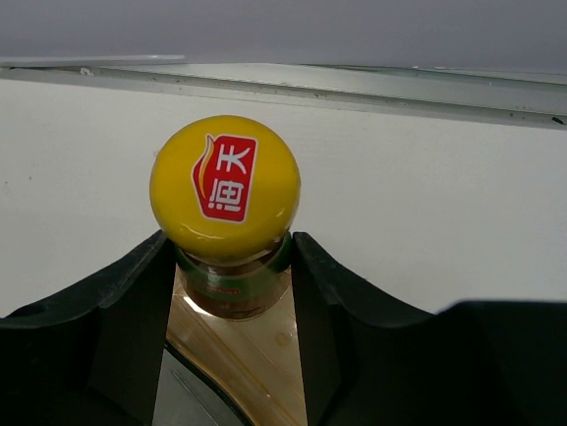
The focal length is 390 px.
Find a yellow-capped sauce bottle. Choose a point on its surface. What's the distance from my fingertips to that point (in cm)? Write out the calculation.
Where the fingertips would meet: at (233, 240), depth ~ 14.9 cm
Yellow-capped sauce bottle: at (225, 182), depth ~ 9.2 cm
Forward = object depth - fingertip depth = 9.2 - 14.9 = -5.7 cm
Right of the fingertips ~ 0.0 cm
Down from the fingertips ~ -2.0 cm
Distance = sqrt(forward**2 + right**2 + down**2) = sqrt((-5.7)**2 + 0.0**2 + (-2.0)**2) = 6.0 cm
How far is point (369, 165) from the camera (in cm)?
28.6
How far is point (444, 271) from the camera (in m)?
0.262
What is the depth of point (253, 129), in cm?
9.9
